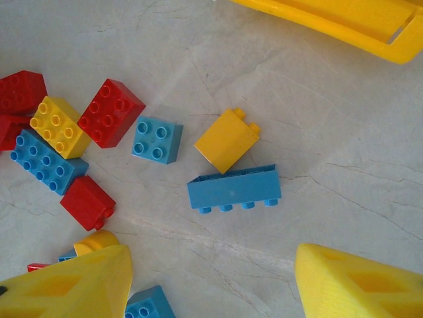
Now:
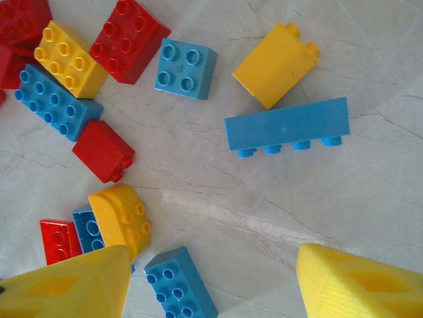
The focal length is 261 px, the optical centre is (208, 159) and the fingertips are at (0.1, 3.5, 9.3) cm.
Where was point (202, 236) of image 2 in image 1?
[174, 276]
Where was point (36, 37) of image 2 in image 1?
[32, 108]
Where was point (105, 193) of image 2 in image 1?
[88, 241]
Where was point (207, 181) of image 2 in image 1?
[178, 228]
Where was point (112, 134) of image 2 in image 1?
[96, 188]
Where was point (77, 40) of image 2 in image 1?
[67, 112]
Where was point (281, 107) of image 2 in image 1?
[230, 175]
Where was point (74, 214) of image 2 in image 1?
[60, 259]
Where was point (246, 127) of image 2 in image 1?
[203, 190]
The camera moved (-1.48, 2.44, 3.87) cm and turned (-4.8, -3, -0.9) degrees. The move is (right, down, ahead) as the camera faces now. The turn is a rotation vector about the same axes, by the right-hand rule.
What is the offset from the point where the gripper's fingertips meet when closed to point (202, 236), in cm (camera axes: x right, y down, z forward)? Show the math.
Match in image 1: (174, 276)
Lens distortion: small
Corrected for the turn = (174, 276) rotated by (4.8, 3, 0.9) degrees = (187, 250)
Shift in x = 187 - 202 = -15 px
Pixels from centre = 187 - 208 = -21 px
Depth = (focal length × move right - pixels from centre × move ahead) / shift = (261 × (-1.48) - (-21) × 3.87) / (-15) = (-386.28 - (-81.27)) / (-15) = -305.01 / (-15) = 20.3 cm
Right of the camera = (x - centre x) × depth / focal length = (202 - 208) × 20.3 / 261 = -0.5 cm
Down from the camera = (y - centre y) × depth / focal length = (236 - 159) × 20.3 / 261 = 6.0 cm
Offset = (right, down, depth) - fingertips = (-0.5, 6.0, 20.3) - (0.1, 3.5, 9.3) = (-0.6, 2.5, 11.0) cm
If I closed now, would that point be between the fingertips? no
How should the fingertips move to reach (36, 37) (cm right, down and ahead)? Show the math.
Match in image 1: (32, 108)
Lens distortion: small
Corrected for the turn = (32, 108) rotated by (4.8, 3, 0.9) degrees = (49, 84)
Shift in y = 84 - 37 = 47 px
Pixels from centre = 84 - 159 = -75 px
Depth = (focal length × move down - pixels from centre × move ahead) / shift = (261 × 2.44 - (-75) × 3.87) / 47 = (636.84 - (-290.25)) / 47 = 927.09 / 47 = 19.7 cm
Right of the camera ≈ -13.2 cm
Down from the camera ≈ -9.4 cm
Offset = (right, down, depth) - fingertips = (-13.2, -9.4, 19.7) - (0.1, 3.5, 9.3) = (-13.3, -12.9, 10.4) cm
If I closed now, would that point be between the fingertips? no
